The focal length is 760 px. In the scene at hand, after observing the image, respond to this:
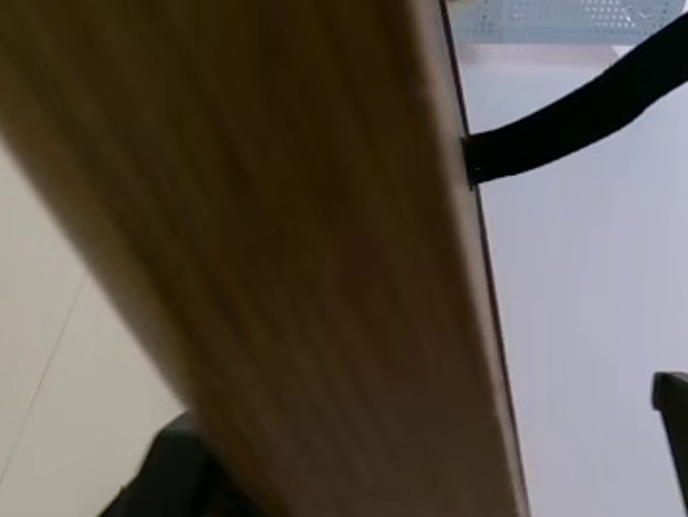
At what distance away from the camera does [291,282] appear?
6.1 centimetres

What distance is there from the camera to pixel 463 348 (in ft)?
0.21

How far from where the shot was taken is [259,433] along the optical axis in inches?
2.73

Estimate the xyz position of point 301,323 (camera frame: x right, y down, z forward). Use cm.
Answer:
(-0.3, 0.5, 6.3)

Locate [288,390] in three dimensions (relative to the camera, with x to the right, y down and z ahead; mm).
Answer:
(-5, 12, 66)

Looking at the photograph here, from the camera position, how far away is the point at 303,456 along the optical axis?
7.1 centimetres

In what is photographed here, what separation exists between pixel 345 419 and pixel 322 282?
15 millimetres

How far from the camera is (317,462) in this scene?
0.07 m

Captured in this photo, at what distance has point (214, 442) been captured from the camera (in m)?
0.07

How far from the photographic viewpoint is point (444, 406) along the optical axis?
6.9cm

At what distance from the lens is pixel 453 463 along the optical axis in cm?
7.3

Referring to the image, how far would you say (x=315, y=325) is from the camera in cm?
6.3

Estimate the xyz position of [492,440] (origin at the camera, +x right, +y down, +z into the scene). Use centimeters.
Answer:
(1.4, 1.8, 7.2)

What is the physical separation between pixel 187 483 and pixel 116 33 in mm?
38

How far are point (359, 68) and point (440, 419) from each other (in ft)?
0.11

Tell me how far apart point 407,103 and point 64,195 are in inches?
1.03
